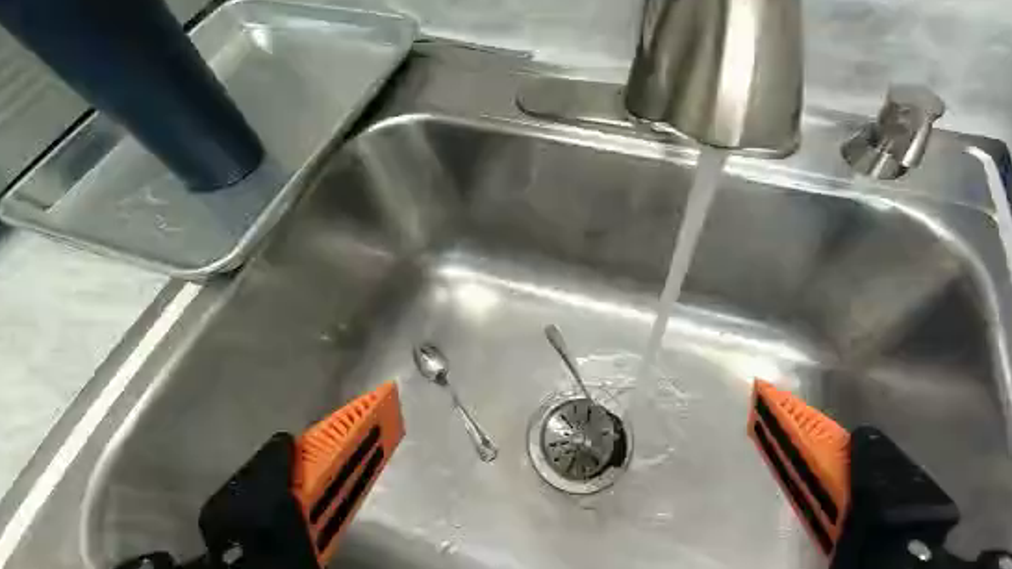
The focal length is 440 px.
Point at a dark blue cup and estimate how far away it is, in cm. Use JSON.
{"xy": [126, 58], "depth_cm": 26.7}
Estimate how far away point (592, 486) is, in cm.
45.0
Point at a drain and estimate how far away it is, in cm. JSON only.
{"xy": [581, 440], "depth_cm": 47.4}
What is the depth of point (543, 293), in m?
0.535
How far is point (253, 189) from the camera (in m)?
0.364
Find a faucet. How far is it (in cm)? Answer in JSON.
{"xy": [729, 32], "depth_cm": 14.7}
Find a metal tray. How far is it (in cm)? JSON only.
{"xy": [314, 50], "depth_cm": 45.5}
